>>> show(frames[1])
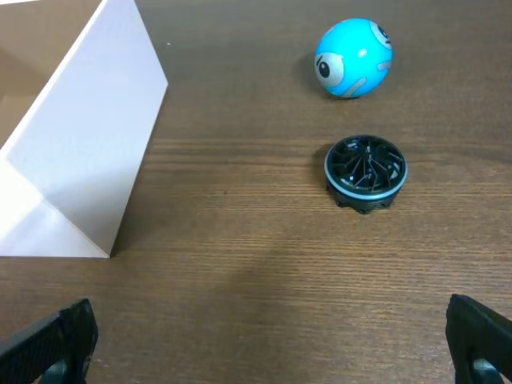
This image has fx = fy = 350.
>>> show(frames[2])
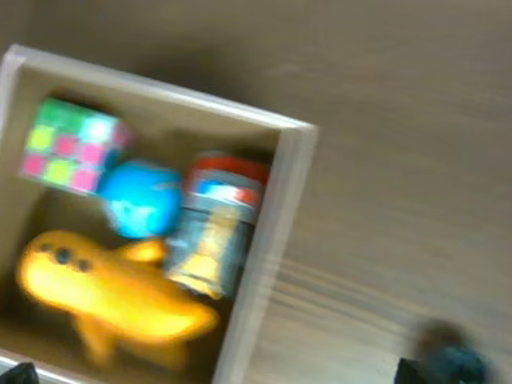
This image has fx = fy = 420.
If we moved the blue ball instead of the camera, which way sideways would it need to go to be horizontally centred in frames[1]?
left
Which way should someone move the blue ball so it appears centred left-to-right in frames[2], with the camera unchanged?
right
